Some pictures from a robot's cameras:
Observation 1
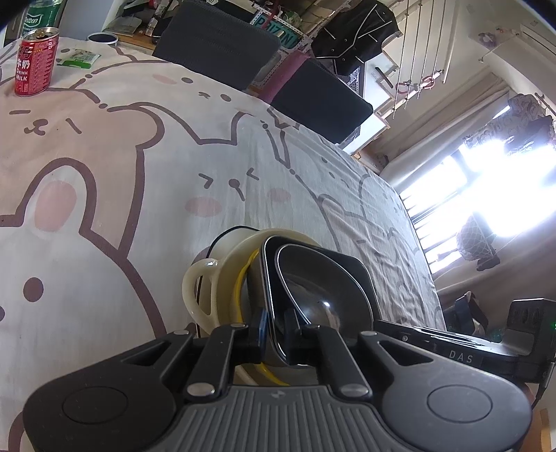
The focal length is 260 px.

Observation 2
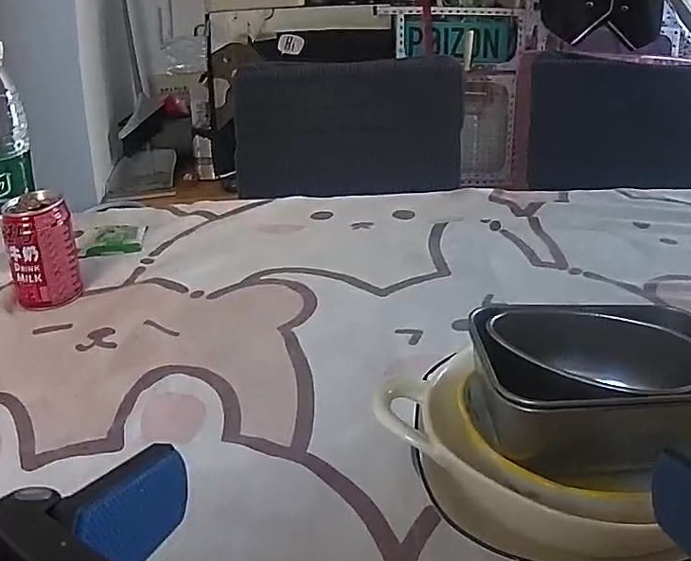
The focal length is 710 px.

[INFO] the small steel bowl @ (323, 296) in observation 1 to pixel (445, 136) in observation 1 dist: 305.2 centimetres.
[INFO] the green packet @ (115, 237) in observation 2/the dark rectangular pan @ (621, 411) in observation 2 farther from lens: The green packet.
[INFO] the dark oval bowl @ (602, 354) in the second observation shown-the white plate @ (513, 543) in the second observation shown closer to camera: The white plate.
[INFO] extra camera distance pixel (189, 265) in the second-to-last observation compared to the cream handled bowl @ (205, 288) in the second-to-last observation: 6.0 centimetres.
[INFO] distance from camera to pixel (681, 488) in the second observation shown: 11.7 centimetres.
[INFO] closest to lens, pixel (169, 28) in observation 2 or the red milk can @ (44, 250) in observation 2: The red milk can @ (44, 250) in observation 2.
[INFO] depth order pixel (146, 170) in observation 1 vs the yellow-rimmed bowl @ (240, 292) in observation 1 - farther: Pixel (146, 170) in observation 1.
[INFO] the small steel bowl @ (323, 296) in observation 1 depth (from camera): 22.6 centimetres.
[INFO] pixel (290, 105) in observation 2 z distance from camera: 113.2 centimetres.
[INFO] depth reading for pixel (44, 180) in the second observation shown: 232.2 centimetres.
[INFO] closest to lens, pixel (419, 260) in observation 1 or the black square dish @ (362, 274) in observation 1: The black square dish @ (362, 274) in observation 1.
